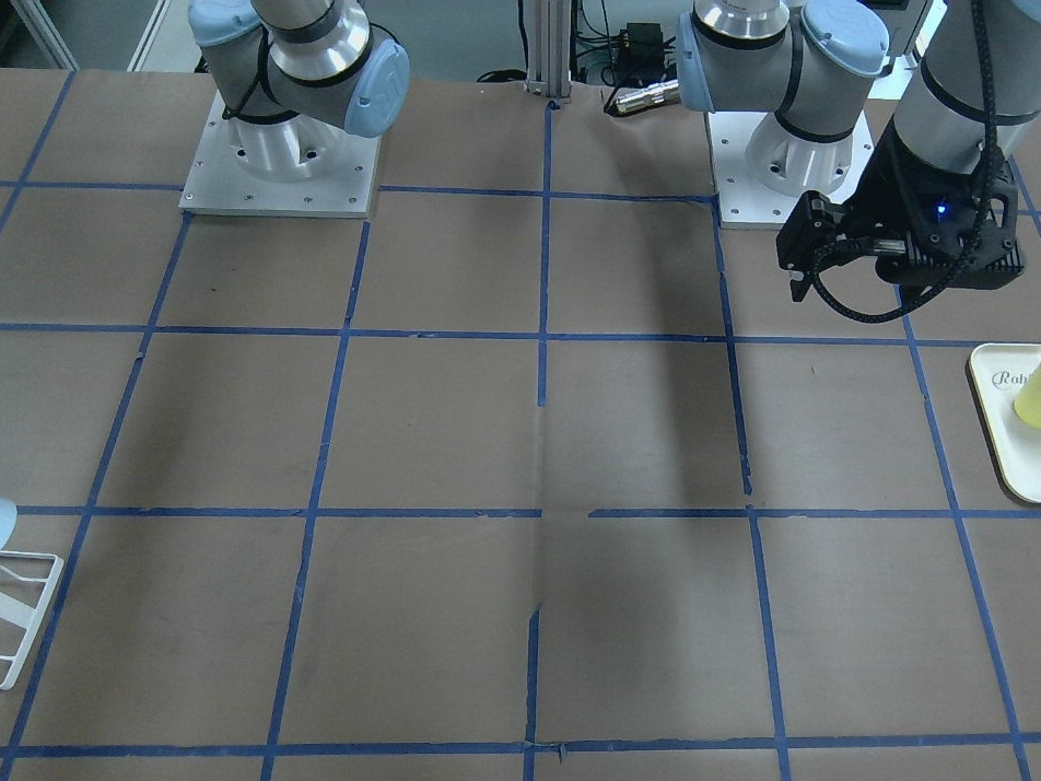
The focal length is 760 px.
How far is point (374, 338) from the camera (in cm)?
95.6
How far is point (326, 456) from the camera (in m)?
0.877
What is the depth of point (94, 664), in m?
0.748
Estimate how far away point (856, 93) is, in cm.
96.5
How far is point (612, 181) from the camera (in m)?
1.109
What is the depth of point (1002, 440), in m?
0.915
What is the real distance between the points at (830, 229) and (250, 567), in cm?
66.6
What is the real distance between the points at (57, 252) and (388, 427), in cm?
52.3
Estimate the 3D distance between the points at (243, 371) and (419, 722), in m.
0.471
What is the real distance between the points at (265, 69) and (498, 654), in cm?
72.5
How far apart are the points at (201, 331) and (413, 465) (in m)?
0.333
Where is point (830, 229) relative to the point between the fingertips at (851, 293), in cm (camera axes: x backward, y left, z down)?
8.5, 4.3, -3.4
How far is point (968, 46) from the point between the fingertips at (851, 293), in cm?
24.5
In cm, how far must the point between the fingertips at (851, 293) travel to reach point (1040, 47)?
26.0
